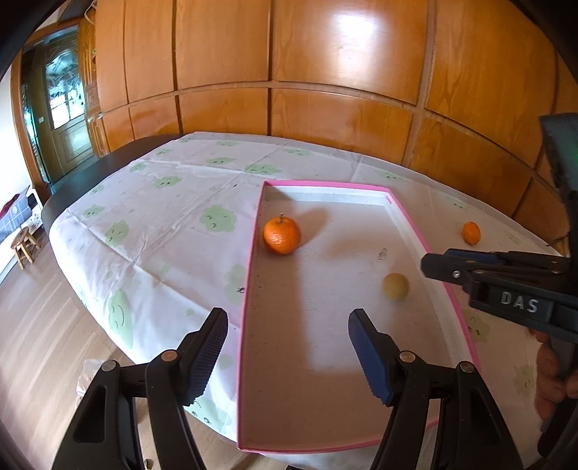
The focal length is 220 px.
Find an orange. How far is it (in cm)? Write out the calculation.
Position in the image: (281, 234)
Edges: (273, 218), (291, 252)
Apparent span = √((291 − 273)² + (252 − 218)²) = 38 px
Real span ≈ 3.8 cm
Depth = focal length × real span ÷ apparent span = 220 × 3.8 ÷ 38 = 22.0 cm
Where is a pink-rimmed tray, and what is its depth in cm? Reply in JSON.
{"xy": [306, 397], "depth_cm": 13.6}
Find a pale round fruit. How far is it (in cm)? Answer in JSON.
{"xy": [396, 284], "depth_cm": 18.7}
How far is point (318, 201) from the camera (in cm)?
31.5
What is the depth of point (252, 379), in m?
0.14
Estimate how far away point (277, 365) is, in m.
0.15
